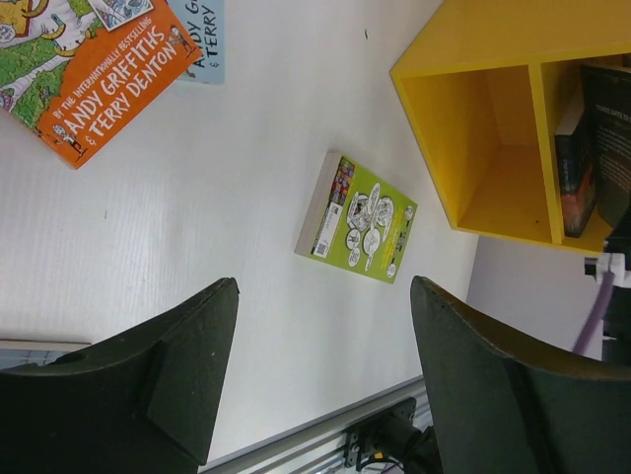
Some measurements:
(1) To drag the blue book at x=200, y=17 away from the green book at x=358, y=221, should I pull it leftward in the picture?
Solution: yes
(2) Imagine looking back at the camera from the far side of the scene. Would the green book at x=358, y=221 be on your right or left compared to the orange book at x=84, y=63?
Solution: left
(3) Suppose the blue book at x=200, y=17 and the orange book at x=84, y=63 swapped positions. From the camera's view, which side of the orange book at x=84, y=63 would the blue book at x=200, y=17 sit on, left or right?
Solution: left
